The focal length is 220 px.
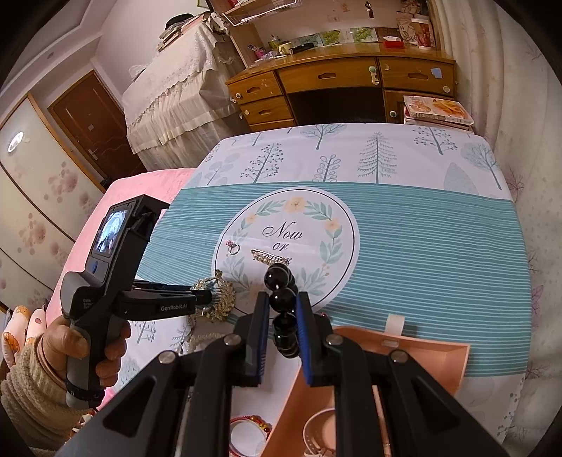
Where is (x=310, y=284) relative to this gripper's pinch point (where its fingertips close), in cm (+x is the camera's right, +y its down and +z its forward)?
(3.0, 1.0, 10.3)

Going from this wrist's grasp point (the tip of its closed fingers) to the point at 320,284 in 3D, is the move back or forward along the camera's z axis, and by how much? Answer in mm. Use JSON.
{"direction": "forward", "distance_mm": 99}

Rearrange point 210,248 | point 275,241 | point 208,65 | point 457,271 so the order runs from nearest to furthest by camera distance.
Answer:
point 457,271 < point 275,241 < point 210,248 < point 208,65

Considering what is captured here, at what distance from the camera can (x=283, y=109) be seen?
1017mm

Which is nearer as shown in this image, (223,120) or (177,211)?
(177,211)

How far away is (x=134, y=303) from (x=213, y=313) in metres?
0.124

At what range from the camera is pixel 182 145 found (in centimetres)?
142.4

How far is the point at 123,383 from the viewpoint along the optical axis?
0.766 feet

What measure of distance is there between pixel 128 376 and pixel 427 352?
42.2 cm

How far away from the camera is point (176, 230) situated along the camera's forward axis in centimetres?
38.7

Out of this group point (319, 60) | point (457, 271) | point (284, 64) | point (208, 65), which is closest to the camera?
point (457, 271)

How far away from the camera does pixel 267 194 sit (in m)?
0.343

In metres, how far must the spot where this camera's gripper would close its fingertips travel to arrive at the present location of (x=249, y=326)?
0.039

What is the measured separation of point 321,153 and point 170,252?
0.327 meters

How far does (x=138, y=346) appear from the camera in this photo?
10.56 inches

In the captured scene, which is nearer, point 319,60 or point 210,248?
point 210,248

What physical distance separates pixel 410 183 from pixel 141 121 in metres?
2.178

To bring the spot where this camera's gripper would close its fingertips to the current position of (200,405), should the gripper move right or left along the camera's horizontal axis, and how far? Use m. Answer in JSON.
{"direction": "left", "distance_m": 0.025}

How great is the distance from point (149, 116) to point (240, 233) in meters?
1.833

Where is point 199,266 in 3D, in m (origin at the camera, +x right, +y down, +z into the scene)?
(-0.126, 0.038, 0.309)

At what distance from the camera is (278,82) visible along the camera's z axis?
0.878m

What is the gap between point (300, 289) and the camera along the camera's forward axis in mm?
233

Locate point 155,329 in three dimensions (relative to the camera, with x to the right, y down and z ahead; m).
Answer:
(-0.197, 0.136, 0.274)

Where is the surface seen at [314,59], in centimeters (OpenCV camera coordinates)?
(14.6, -82.7, 70.2)

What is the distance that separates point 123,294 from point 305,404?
0.585ft

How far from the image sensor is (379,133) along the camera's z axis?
0.336 meters

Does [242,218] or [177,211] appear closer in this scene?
[242,218]
